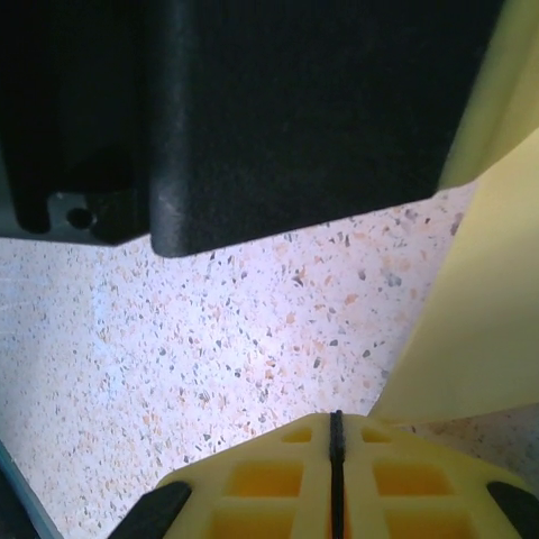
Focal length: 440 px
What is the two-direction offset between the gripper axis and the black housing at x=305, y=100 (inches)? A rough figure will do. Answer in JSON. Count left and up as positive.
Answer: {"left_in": 0, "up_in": 3}
